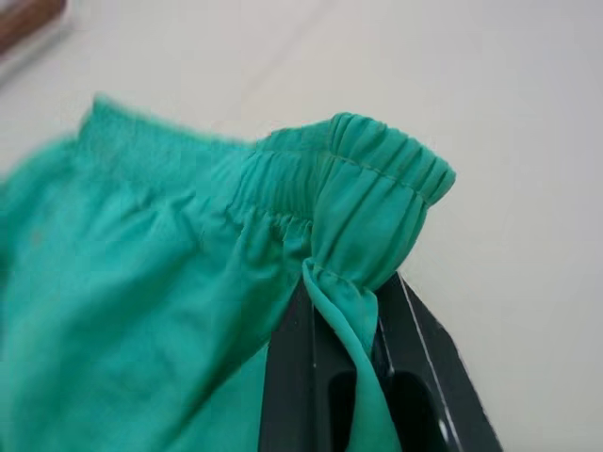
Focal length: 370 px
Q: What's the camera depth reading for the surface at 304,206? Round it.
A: Seen from the camera, the surface at 304,206 lies at a depth of 0.10 m.
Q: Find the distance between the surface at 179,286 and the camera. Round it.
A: The surface at 179,286 is at a depth of 0.11 m.
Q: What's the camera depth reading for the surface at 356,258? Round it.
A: In camera coordinates, the surface at 356,258 has a depth of 0.07 m.
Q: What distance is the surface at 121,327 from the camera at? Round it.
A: The range from the camera to the surface at 121,327 is 0.10 m.
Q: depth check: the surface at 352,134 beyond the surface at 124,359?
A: No
